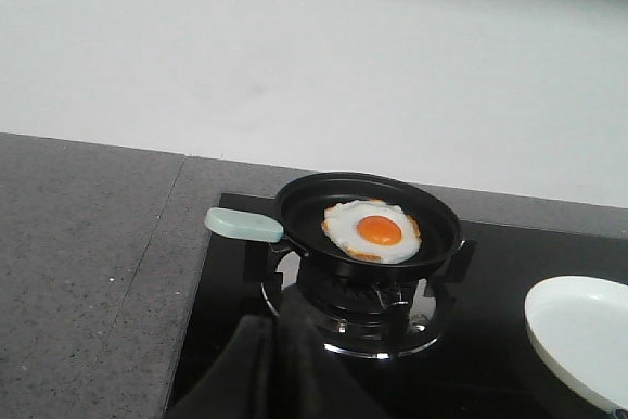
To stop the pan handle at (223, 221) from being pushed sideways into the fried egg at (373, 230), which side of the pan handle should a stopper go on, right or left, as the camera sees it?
Right.
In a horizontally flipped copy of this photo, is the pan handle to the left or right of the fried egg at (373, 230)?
Right.
